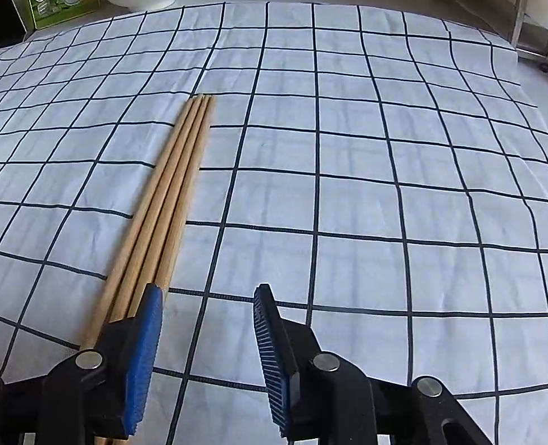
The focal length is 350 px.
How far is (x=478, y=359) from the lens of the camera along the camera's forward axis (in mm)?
131

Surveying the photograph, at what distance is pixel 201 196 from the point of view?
0.185 metres

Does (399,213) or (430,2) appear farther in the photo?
(430,2)

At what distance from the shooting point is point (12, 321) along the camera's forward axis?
13.6cm

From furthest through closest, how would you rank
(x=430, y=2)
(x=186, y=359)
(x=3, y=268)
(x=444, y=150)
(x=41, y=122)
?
(x=430, y=2) > (x=41, y=122) > (x=444, y=150) > (x=3, y=268) > (x=186, y=359)

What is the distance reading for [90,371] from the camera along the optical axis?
0.066 m

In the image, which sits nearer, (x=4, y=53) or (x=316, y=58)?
(x=316, y=58)

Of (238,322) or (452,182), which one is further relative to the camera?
(452,182)

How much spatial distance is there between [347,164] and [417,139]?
5.8 cm

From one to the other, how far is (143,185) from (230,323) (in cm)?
9.8

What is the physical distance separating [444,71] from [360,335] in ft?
0.836

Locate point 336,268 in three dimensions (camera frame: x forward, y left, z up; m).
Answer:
(0.160, -0.030, -0.021)

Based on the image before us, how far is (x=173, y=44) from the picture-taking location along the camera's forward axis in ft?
0.973

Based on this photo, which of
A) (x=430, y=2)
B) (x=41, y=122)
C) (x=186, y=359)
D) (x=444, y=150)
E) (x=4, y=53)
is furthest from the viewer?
(x=430, y=2)

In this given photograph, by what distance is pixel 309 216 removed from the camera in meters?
0.177

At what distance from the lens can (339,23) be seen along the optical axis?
0.296 m

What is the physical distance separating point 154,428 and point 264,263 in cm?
8.9

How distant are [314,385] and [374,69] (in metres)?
0.261

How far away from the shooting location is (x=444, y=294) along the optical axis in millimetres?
150

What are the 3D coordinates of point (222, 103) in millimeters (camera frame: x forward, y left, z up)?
(234, 34, 85)

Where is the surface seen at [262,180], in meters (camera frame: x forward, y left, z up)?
(0.191, 0.006, 0.023)

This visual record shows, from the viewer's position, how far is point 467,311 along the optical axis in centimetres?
14.4

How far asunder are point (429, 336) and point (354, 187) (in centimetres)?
8.9
